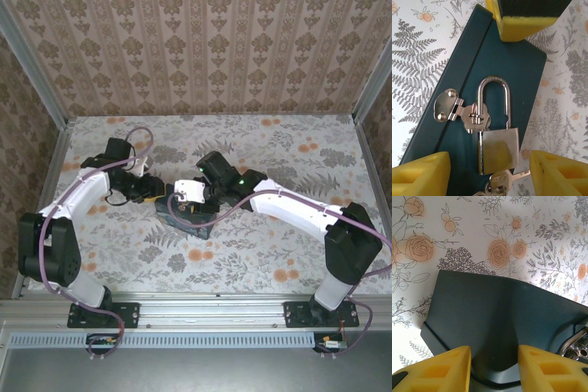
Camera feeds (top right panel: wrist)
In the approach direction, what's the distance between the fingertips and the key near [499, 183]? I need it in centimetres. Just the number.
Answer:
0.6
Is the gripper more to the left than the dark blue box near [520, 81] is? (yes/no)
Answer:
Yes
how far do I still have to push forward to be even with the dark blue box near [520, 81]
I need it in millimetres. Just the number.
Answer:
55
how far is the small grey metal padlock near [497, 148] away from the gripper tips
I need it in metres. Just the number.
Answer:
0.015
